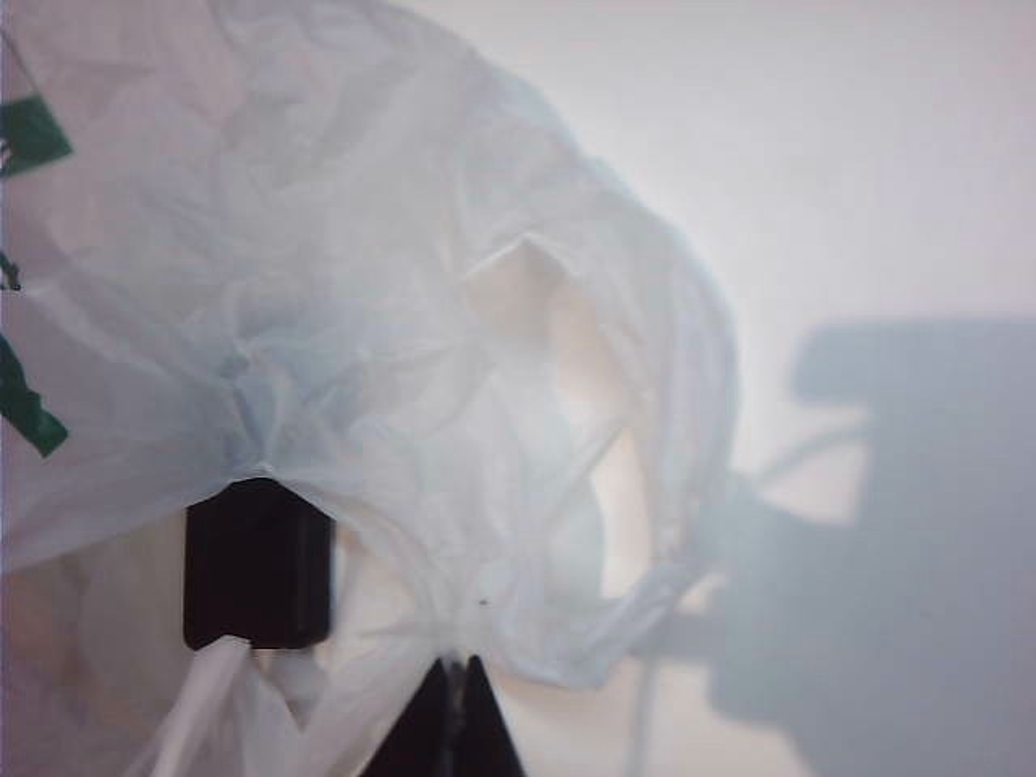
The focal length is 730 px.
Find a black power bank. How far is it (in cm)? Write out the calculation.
Pixel: (256, 570)
Endpoints: (256, 646), (260, 479)
Span in the image = √((260 - 256)² + (646 - 479)²) = 167 px
True span ≈ 6.7 cm
Depth = focal length × true span / span in the image = 730 × 6.7 / 167 = 29.3 cm
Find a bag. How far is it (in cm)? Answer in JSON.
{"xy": [326, 259], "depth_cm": 29.5}
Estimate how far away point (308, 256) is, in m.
0.30
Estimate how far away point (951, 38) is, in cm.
24.3
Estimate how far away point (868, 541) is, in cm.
23.1
